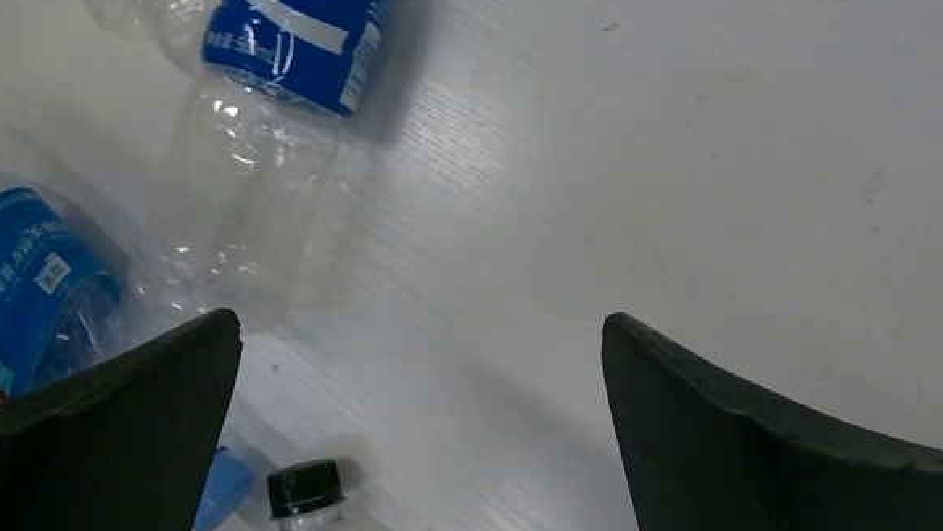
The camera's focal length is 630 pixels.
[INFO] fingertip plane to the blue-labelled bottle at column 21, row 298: 77 mm
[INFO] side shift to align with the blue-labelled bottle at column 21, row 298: Left 181 mm
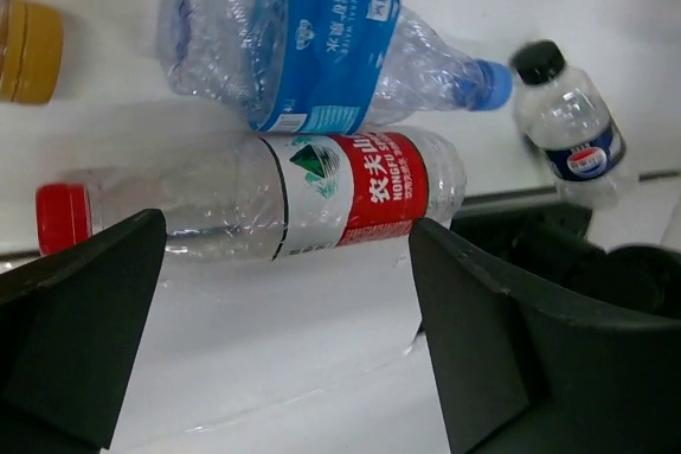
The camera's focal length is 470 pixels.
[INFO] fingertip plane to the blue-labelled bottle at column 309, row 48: 98 mm
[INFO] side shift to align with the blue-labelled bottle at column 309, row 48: Right 8 mm
